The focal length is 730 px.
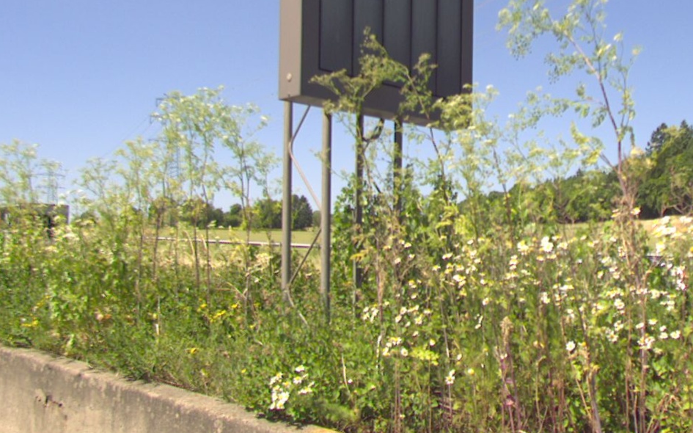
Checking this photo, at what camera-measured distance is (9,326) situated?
518 cm

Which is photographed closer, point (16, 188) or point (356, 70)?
point (356, 70)

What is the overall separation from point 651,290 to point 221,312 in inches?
114

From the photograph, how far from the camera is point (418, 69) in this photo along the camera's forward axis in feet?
12.2

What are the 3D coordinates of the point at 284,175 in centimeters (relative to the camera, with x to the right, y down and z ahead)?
(-39, -25, 484)

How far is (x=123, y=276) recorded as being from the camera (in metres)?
4.47

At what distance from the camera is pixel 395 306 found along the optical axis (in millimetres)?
4285

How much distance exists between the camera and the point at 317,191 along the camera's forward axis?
378cm

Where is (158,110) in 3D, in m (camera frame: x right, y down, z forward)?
(-1.32, -0.73, 5.48)

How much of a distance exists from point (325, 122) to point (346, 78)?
65 cm

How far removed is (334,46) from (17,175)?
4383mm

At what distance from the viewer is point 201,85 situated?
4964mm

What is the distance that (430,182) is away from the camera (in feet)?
11.2

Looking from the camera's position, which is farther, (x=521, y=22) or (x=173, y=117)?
(x=173, y=117)

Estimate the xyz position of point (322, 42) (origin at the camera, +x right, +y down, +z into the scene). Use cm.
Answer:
(-10, -79, 347)

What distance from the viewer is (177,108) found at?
18.1ft

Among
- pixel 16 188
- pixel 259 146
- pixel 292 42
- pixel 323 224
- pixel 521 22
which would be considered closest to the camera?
pixel 521 22

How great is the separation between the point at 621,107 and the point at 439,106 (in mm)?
902

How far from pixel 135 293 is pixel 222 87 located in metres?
1.41

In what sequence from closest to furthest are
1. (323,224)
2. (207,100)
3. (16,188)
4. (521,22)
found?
(521,22)
(323,224)
(207,100)
(16,188)

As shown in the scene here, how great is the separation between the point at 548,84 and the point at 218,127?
2.73m

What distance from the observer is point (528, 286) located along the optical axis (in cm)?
297

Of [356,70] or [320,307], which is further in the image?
[320,307]
